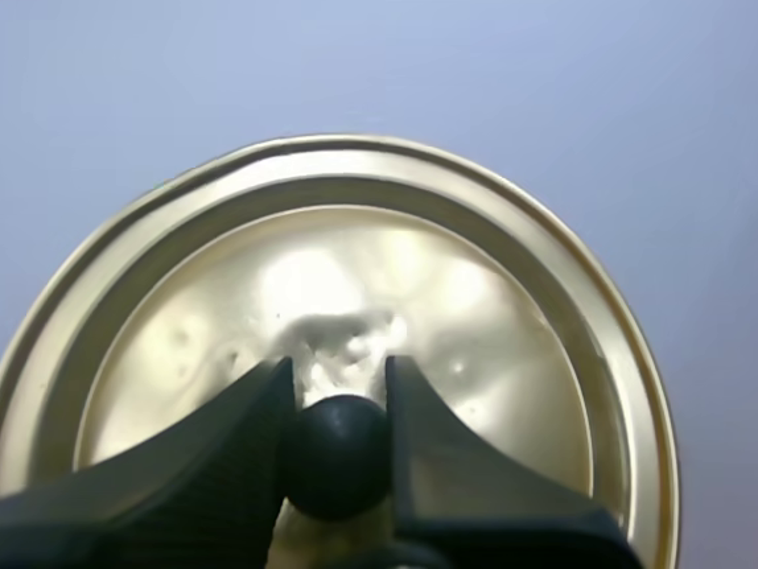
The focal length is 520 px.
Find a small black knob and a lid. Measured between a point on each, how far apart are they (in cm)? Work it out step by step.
Small black knob: at (334, 446), depth ≈ 10.9 cm
Lid: at (337, 252), depth ≈ 14.9 cm
Gap across the image ≈ 4.2 cm
Depth gap = 14.9 − 10.9 = 4.0 cm
Total distance = √(gap across the image² + depth gap²) = √(4.2² + 4.0²) = 5.8 cm
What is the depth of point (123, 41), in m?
0.330
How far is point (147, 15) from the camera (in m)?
0.331
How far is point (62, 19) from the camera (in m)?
0.322
